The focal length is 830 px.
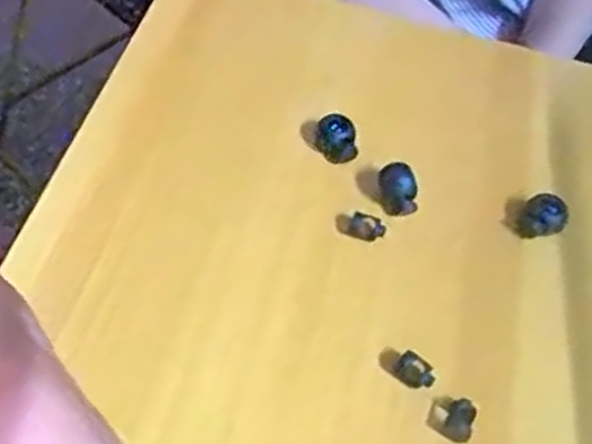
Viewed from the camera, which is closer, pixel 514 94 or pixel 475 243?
pixel 475 243

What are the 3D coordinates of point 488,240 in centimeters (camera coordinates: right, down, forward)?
(7.3, 0.7, 32.1)

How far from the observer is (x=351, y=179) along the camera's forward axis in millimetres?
333

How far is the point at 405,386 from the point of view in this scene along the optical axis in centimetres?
27.7

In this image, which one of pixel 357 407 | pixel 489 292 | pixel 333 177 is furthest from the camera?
pixel 333 177

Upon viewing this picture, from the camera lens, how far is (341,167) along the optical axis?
13.20 inches

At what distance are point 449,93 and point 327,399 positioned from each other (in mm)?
155

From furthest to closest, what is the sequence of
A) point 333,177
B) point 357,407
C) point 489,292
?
point 333,177 > point 489,292 > point 357,407

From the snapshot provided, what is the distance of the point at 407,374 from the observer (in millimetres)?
277

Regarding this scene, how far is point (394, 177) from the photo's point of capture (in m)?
0.322

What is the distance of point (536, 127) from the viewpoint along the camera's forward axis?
1.178 feet

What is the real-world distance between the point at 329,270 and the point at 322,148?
5.4 centimetres

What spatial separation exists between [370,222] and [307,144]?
4.8cm

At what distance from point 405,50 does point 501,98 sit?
0.052 m

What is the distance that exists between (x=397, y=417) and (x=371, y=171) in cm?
10.1

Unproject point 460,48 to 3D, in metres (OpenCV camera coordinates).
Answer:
(0.076, -0.081, 0.390)

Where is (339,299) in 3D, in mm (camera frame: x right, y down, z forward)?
(16, 28, 304)

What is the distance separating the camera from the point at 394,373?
27.9cm

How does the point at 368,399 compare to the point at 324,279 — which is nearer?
the point at 368,399

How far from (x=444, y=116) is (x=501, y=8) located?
26.4 centimetres

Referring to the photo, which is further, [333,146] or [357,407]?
[333,146]

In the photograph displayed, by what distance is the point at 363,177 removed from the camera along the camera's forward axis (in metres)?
0.331

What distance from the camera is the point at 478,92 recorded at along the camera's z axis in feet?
1.197
